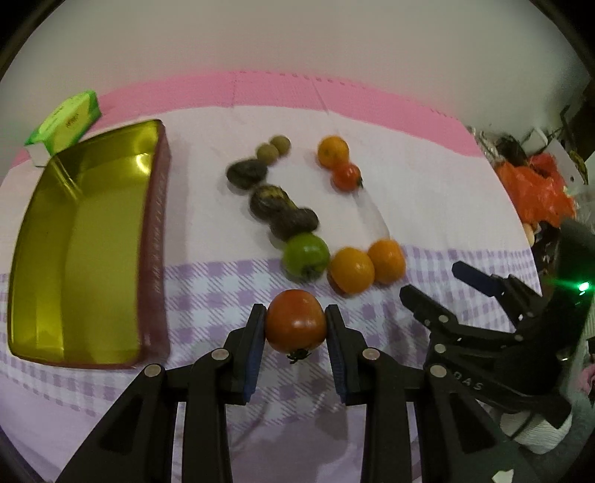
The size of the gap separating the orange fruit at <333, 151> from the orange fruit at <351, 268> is 11.1 cm.
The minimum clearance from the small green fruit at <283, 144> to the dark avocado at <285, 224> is 9.8 cm.
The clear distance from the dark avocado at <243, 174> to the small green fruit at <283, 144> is 4.3 cm.
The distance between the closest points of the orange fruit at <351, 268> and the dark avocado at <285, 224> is 2.6 cm.
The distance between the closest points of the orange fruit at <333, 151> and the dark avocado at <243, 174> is 7.1 cm.
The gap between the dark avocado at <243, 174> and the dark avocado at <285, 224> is 4.8 cm.
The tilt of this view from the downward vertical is 30°.
